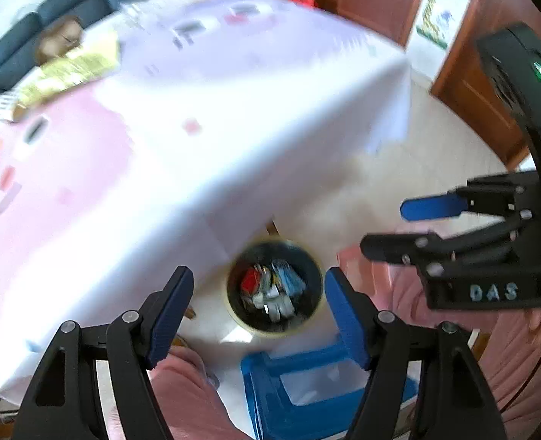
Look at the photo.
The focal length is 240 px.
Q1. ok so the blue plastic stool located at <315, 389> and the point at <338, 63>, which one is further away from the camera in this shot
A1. The blue plastic stool located at <315, 389>

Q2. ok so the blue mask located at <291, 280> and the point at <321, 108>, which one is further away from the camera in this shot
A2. The blue mask located at <291, 280>

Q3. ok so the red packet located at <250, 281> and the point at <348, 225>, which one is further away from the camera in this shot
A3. The point at <348, 225>

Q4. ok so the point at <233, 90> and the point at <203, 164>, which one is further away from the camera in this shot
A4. The point at <233, 90>

